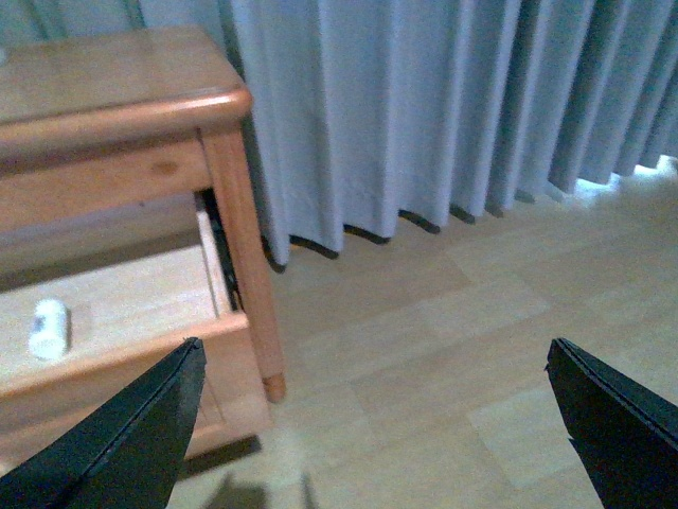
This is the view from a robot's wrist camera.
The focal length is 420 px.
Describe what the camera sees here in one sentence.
A wooden cabinet with an open drawer holding a small white object stands by a blue-grey curtain, with two dark gripper fingers in the foreground.

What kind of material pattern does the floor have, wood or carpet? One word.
Wood

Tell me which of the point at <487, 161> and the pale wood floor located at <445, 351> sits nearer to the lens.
Comparing the point at <487, 161> and the pale wood floor located at <445, 351>, the smaller distance from the camera belongs to the pale wood floor located at <445, 351>.

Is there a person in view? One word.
No

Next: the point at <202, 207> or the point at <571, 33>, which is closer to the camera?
Of the two, the point at <202, 207> and the point at <571, 33>, the one nearest the camera is the point at <202, 207>.

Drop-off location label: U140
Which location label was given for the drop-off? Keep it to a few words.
U140

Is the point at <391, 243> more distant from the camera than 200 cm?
no

